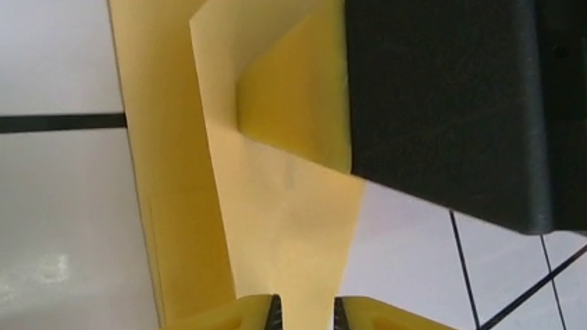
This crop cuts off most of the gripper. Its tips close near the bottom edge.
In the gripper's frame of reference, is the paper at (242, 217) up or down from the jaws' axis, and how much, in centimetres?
Shift 2.1 cm down.

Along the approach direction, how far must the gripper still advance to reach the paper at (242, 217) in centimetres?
Around 5.7 cm to go.

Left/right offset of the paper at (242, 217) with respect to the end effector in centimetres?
I'd say 1.8 cm left.

